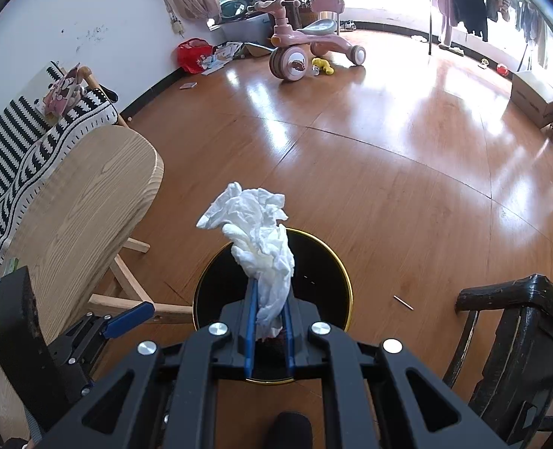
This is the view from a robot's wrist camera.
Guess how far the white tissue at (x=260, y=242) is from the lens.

About 11.2 centimetres.

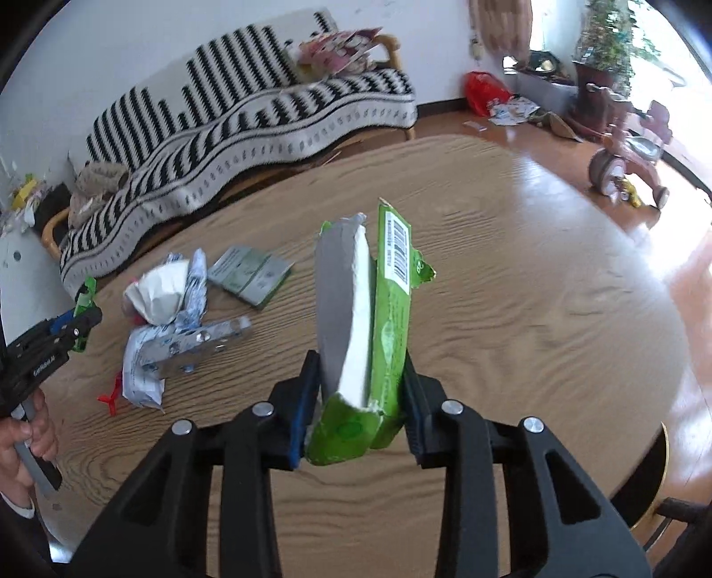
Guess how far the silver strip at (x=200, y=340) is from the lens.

About 19.9 centimetres.

